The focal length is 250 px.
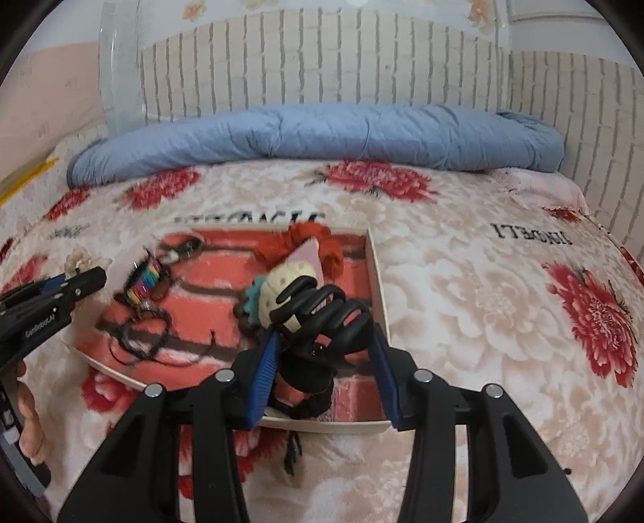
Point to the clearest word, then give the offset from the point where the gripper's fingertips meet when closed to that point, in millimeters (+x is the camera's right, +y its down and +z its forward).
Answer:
[530, 234], offset (428, -97, 247)

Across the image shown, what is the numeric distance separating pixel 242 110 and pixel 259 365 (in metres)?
1.083

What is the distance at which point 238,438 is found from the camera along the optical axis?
148 millimetres

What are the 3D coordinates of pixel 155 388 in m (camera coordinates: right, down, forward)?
(-0.056, 0.042, 0.062)

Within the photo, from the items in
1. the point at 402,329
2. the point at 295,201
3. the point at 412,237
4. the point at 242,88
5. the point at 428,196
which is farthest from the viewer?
the point at 242,88

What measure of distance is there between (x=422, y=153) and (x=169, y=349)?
71.1cm

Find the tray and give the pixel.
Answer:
(380, 282)

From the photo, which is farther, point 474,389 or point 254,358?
point 474,389

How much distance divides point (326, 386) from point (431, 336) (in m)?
0.142

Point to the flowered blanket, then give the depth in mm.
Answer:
(463, 290), 262 mm

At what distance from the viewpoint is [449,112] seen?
0.619m

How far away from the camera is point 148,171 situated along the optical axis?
63.3cm

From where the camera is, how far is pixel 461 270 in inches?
11.46

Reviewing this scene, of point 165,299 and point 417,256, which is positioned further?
point 417,256

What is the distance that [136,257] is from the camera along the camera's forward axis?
11.28 inches

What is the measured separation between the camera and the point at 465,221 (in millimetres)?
394

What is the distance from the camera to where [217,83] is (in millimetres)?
821

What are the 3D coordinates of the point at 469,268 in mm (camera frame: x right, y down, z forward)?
(198, 5, 294)

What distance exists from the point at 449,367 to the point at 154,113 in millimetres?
1460

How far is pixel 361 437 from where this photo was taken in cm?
15.2
